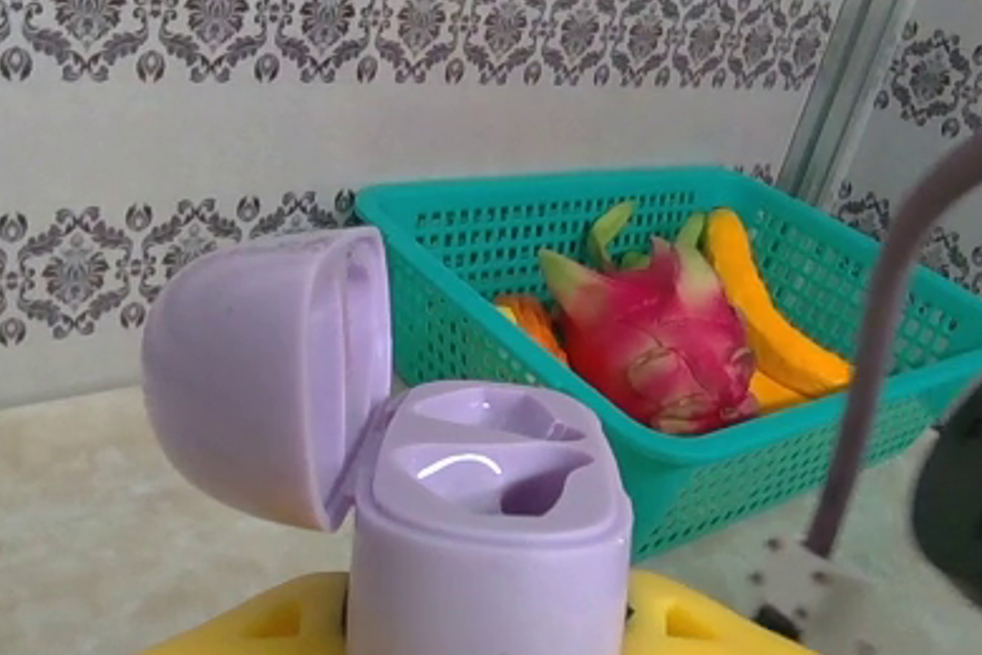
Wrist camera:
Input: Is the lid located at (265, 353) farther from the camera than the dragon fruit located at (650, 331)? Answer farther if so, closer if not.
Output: closer
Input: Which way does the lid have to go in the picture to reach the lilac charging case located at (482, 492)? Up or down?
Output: down
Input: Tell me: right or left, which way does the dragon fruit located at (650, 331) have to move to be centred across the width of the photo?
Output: left
